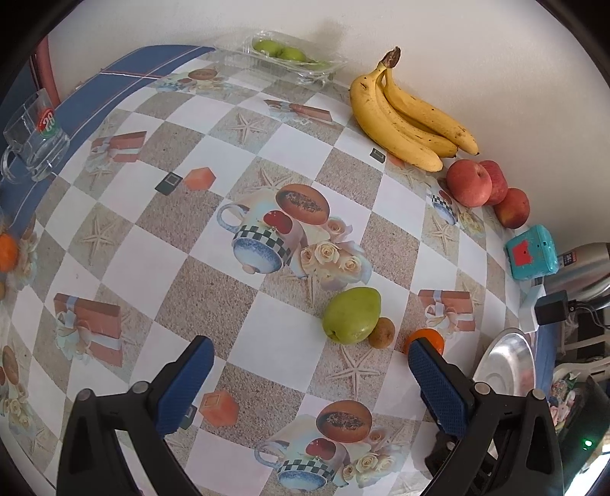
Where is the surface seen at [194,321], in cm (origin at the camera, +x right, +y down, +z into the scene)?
(-8.8, 4.0, 16.2)

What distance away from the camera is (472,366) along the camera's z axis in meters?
0.219

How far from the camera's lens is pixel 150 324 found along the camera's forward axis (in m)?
0.150

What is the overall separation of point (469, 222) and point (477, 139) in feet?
0.603

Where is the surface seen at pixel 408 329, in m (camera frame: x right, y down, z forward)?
(0.097, 0.059, 0.208)

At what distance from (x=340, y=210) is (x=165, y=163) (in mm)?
189

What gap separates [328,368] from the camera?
17.9 centimetres

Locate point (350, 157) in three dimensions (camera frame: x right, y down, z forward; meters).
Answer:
(0.049, -0.130, 0.250)

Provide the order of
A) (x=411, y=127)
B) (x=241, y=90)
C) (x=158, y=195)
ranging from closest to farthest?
1. (x=158, y=195)
2. (x=241, y=90)
3. (x=411, y=127)

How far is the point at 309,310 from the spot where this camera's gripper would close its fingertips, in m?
0.059

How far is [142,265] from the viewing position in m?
0.161

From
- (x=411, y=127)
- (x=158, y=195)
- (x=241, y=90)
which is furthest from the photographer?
(x=411, y=127)

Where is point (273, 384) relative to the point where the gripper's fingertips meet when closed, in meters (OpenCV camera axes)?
(-0.027, 0.055, 0.034)

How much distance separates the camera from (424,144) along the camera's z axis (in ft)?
0.883

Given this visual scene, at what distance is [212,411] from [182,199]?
182 millimetres

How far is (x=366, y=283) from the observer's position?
0.210 meters

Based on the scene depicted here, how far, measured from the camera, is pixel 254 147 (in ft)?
0.723

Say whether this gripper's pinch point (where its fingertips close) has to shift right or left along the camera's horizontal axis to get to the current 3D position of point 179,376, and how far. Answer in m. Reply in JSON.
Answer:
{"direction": "left", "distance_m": 0.048}

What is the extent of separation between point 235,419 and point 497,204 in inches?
19.63

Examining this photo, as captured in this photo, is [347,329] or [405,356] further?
[405,356]

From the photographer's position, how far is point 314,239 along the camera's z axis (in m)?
0.209

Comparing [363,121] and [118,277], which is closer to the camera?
[118,277]

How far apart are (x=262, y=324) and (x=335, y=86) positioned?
388 mm

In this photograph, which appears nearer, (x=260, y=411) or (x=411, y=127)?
(x=260, y=411)

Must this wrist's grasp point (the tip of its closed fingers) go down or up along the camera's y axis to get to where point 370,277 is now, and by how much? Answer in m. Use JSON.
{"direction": "up", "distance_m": 0.026}

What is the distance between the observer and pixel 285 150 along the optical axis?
229 mm

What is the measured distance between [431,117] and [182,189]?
335mm
